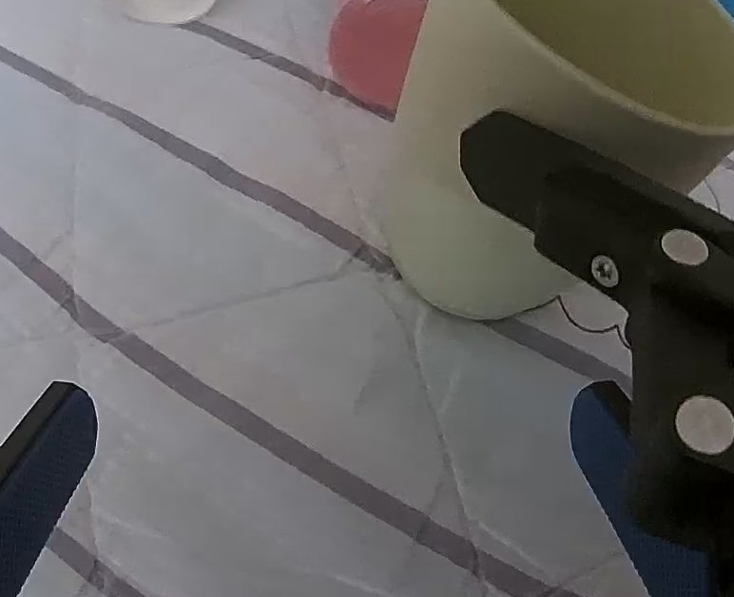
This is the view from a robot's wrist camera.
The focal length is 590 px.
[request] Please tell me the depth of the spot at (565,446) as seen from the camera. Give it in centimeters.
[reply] Approximately 16.2 cm.
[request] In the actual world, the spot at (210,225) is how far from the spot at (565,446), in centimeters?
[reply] Approximately 13.1 cm.
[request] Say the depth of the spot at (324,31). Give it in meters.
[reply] Approximately 0.235 m.
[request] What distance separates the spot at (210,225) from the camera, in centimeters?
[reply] Approximately 18.6 cm.
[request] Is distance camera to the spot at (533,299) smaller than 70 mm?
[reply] No.
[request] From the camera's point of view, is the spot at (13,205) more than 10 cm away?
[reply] Yes.
